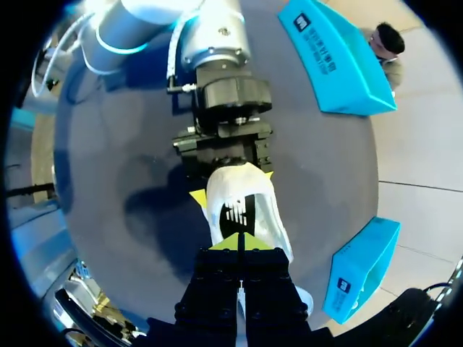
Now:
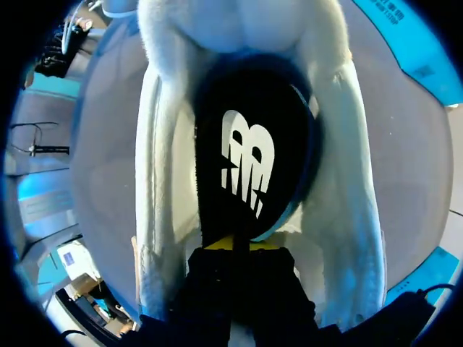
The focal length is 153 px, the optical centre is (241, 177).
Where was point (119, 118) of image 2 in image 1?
[127, 182]
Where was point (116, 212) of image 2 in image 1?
[139, 249]
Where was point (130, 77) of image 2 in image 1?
[127, 146]
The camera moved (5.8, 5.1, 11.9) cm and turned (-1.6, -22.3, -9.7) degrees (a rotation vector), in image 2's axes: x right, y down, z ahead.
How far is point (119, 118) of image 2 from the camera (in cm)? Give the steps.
In image 1: (127, 182)
Lens distortion: too large to triangulate
Depth by eye ≈ 13.5 cm
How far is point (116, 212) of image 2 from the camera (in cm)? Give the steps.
In image 1: (139, 249)
Lens distortion: too large to triangulate
Depth by eye ≈ 14.9 cm
